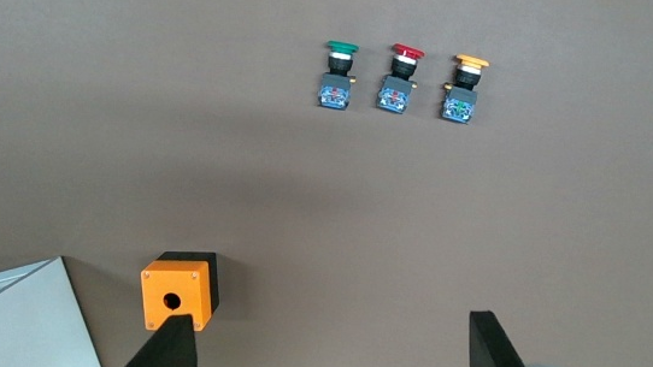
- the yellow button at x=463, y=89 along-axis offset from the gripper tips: 15.5in
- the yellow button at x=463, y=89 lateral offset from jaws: Right 5.2in
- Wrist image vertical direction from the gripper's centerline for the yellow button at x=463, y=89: Up
